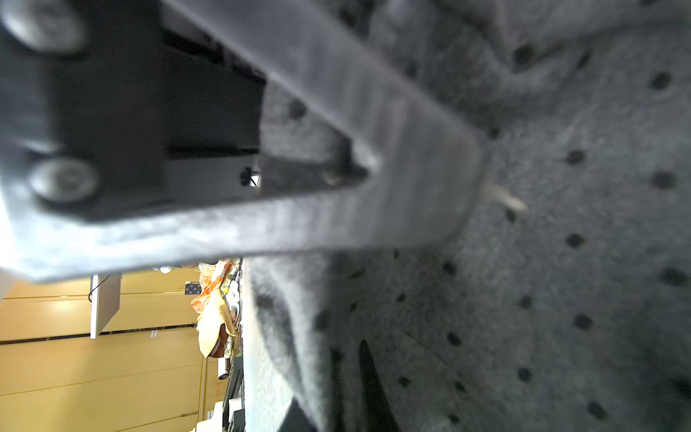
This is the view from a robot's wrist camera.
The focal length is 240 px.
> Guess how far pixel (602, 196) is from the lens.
roughly 6.1 centimeters
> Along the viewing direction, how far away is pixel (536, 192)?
roughly 7.0 centimeters
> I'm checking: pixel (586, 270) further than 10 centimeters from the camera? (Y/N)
N
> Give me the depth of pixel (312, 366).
roughly 6.1 centimeters
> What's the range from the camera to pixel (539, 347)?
roughly 7.8 centimeters
